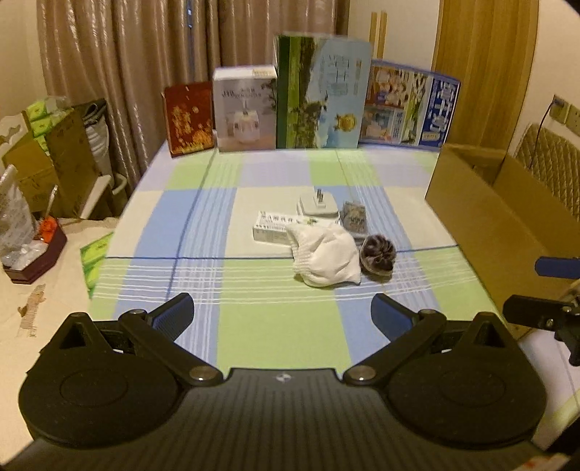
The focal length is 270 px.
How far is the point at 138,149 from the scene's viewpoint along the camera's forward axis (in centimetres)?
143.4

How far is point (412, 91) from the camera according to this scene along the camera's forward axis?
0.553 metres

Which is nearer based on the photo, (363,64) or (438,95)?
(363,64)

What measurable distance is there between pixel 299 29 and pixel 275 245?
1.314 m

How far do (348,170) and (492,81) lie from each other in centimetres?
67.5

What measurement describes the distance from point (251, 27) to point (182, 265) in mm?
1314

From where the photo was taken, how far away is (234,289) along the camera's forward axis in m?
0.339

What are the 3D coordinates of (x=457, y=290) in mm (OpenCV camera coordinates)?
(258, 89, 335)

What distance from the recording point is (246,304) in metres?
0.322

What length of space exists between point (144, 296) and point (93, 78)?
59.86 inches

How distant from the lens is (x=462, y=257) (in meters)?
0.383

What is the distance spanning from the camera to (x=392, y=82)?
0.544 meters

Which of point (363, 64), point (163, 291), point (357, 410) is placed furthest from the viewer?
point (363, 64)

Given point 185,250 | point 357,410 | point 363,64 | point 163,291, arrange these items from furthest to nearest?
point 363,64, point 185,250, point 163,291, point 357,410

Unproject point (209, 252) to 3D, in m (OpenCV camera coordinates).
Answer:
(-0.107, 0.033, 0.383)

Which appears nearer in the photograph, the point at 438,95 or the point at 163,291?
the point at 163,291

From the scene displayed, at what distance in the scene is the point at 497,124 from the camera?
0.715 metres

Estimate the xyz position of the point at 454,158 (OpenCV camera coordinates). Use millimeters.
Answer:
(289, -122, 382)

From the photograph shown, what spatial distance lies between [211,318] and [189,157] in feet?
1.340

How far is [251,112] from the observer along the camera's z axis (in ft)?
1.765

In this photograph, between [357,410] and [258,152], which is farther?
[258,152]

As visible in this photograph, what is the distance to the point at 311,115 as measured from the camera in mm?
559

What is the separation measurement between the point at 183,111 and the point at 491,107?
38.39 inches
